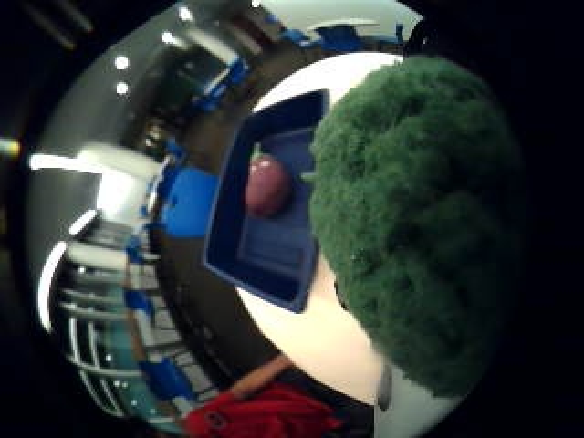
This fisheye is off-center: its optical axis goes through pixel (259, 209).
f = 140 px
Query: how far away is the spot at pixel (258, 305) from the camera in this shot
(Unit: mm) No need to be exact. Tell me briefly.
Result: Close to 290 mm.
